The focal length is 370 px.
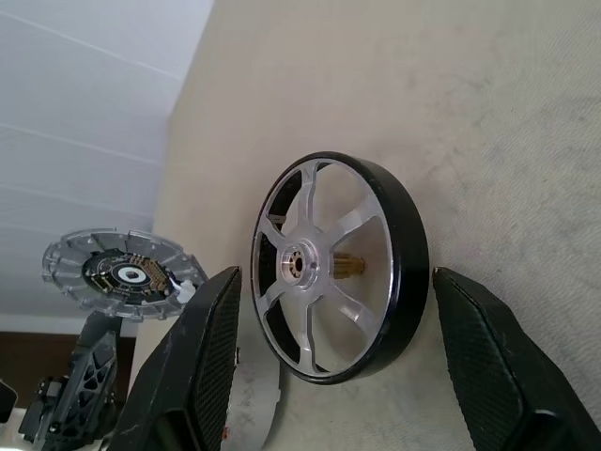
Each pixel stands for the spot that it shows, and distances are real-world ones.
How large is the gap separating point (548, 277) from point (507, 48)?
0.228 ft

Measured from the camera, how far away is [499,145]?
0.109 metres

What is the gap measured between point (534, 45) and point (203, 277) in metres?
0.185

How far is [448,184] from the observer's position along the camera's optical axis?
0.394 feet

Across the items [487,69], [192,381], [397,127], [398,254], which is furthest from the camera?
[397,127]

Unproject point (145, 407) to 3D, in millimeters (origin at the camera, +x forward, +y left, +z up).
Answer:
(63, 26, -31)

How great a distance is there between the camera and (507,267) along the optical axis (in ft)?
0.321

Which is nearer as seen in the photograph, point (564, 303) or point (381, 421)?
point (564, 303)

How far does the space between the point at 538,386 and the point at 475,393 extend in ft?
0.051

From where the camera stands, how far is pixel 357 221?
11.3 centimetres

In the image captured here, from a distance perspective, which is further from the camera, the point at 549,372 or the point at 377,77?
the point at 377,77

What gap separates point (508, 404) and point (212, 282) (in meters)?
0.070

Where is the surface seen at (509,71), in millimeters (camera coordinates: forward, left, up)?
(109, -63, 46)

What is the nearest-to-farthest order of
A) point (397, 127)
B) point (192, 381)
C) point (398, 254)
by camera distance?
1. point (192, 381)
2. point (398, 254)
3. point (397, 127)

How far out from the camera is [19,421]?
10.23 inches

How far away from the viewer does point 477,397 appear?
0.078 m

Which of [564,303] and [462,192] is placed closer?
[564,303]

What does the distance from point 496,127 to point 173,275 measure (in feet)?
0.584

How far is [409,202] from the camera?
0.110m

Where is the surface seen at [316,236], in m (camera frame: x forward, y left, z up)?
(0.123, -0.007, -0.003)

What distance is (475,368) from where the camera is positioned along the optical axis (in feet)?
0.257

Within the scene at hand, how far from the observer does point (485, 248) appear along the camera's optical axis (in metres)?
0.104
